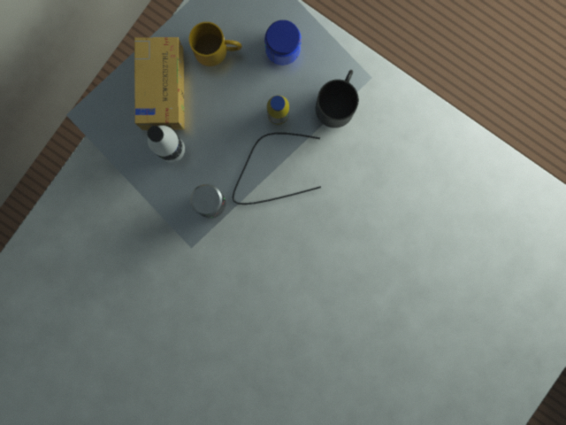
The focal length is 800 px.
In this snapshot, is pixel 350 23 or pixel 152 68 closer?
pixel 152 68

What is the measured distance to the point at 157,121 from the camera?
169.1 cm

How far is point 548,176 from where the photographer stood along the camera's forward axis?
1.781 metres

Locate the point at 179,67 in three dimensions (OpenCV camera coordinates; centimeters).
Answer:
(-22.1, -31.0, 172.3)

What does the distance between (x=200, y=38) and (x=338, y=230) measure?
0.527 metres

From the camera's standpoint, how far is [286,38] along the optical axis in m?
1.695

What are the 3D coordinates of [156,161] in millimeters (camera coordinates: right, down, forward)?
(-282, -113, 1782)

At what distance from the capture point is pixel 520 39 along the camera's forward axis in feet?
8.403

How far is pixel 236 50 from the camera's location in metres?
1.762

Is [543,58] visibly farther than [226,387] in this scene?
Yes

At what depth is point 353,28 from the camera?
2.563 m

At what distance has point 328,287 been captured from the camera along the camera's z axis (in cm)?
176.8

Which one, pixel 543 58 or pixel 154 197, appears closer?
pixel 154 197

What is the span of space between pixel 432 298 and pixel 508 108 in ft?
3.332

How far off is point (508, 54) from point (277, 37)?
3.733 ft

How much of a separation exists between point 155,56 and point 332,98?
397mm

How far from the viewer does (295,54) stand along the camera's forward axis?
173.7cm
